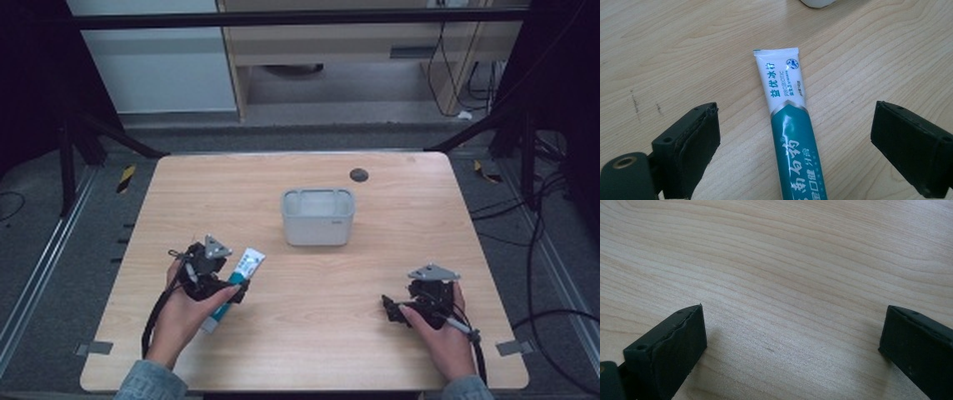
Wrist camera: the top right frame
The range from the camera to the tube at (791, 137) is 14 centimeters.
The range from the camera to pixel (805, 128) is 14 centimeters.
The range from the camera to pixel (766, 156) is 16 centimeters.
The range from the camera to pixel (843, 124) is 16 centimeters.
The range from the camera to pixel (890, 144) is 8 centimeters.
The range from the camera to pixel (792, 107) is 15 centimeters.
